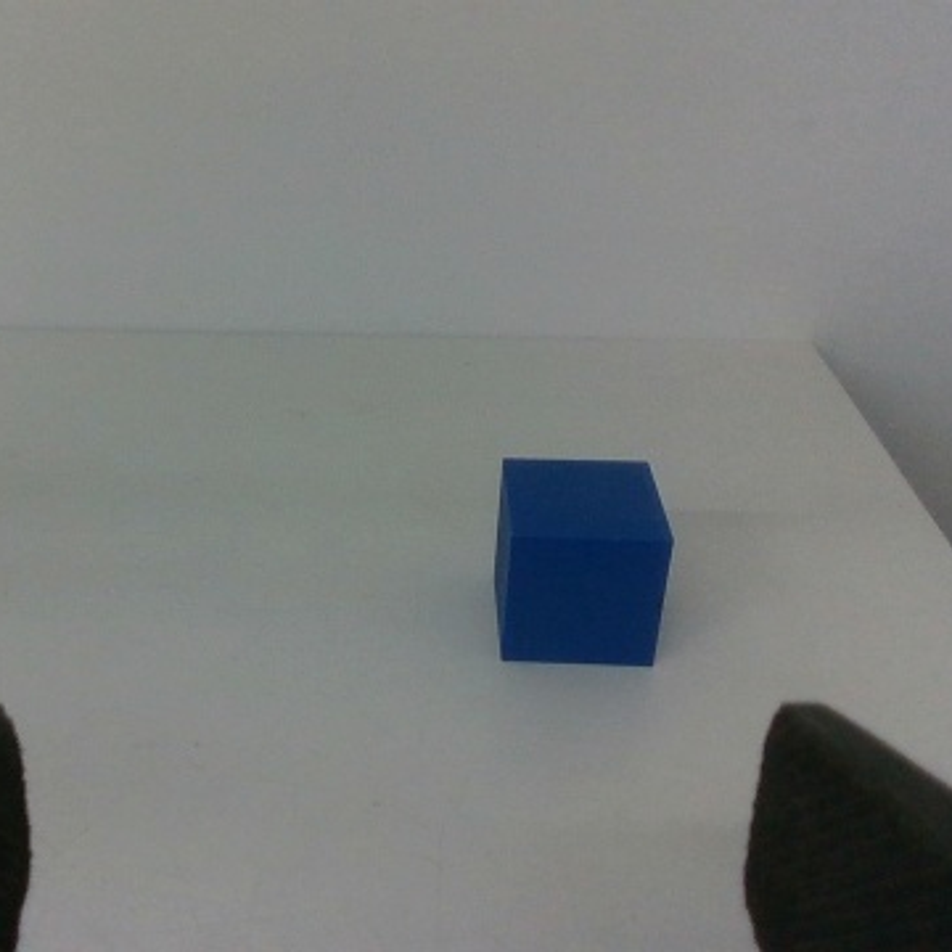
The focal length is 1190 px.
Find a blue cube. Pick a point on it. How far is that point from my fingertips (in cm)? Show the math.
Where the fingertips would meet: pixel (392, 792), depth ≈ 11.9 cm
Blue cube: pixel (580, 530), depth ≈ 36.5 cm
Forward = object depth - fingertip depth = 36.5 - 11.9 = 24.6 cm
Right of the fingertips ≈ 7.1 cm
Down from the fingertips ≈ -1.4 cm
Total distance = √(forward² + right² + down²) = √(24.6² + 7.1² + (-1.4)²) = 25.6 cm
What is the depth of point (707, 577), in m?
0.444
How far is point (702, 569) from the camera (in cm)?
45.0
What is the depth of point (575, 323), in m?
0.636
